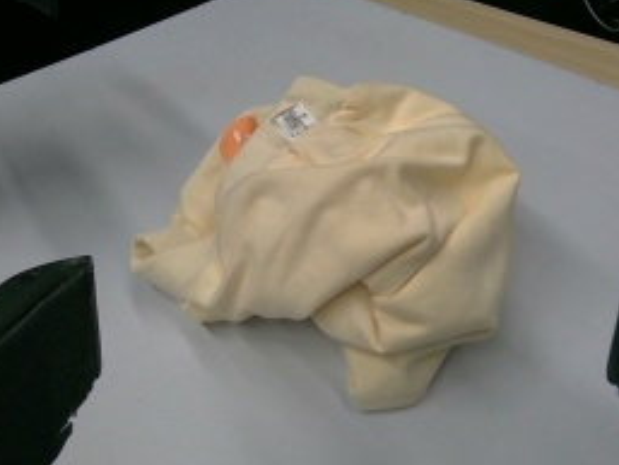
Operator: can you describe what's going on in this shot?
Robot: a pale yellow piece of clothing lies bunched up on a light grey surface, with a white tag and a bit of orange showing near the top. dark gripper fingers poke in at the left and right edges, and there's a light wood-coloured strip in the top right corner.
Operator: Depth of the small white label seen at (295, 121) from the viewer in centimeters? Number only.
Robot: 25.1
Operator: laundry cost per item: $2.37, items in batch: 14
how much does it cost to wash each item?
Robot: it costs $2.37 per item.
Operator: Which is farther away in this picture, the spot at (138, 107) or the spot at (401, 287)?
Robot: spot at (138, 107)
Operator: What's nearer the camera in this picture, the garment seen at (357, 227) or the spot at (550, 285)?
Robot: garment seen at (357, 227)
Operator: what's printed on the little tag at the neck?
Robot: small dark markings
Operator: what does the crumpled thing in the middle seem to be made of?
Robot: it looks like a soft, knitted fabric, maybe cotton.
